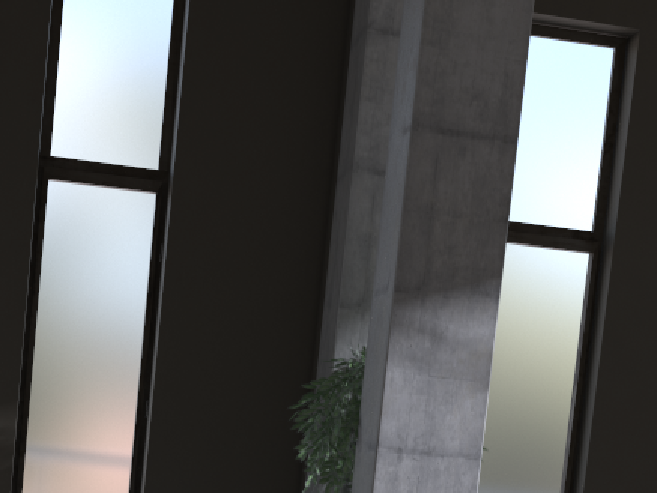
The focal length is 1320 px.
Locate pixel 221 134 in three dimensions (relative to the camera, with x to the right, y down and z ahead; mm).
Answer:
(-605, -611, 7698)

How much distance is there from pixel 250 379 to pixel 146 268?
92cm

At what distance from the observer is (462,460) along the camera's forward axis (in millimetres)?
6059

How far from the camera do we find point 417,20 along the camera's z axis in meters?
6.33

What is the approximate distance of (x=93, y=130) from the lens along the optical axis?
7865 millimetres

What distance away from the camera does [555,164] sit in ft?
28.4

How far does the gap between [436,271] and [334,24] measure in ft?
7.44

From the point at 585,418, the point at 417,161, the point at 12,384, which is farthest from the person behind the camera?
the point at 585,418

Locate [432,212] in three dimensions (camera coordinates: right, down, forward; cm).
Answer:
(46, -14, 614)

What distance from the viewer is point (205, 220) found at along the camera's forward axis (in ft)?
25.0

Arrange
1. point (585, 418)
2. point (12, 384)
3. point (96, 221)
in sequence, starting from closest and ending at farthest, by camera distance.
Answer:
point (12, 384) < point (96, 221) < point (585, 418)

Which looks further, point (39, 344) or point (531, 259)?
point (531, 259)

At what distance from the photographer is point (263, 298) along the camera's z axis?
7.65 meters

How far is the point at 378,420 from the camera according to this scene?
6.03 m

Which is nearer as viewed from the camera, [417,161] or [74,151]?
[417,161]

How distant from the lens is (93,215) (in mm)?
7814

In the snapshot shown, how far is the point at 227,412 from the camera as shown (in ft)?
24.7

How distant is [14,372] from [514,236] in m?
3.22

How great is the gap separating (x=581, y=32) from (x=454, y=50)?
2720 millimetres

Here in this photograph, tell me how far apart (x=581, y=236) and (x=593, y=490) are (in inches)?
63.1

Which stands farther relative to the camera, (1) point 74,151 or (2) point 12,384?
(1) point 74,151

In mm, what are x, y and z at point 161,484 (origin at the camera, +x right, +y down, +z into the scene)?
(-951, 1339, 7414)

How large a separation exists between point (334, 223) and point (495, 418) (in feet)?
5.88
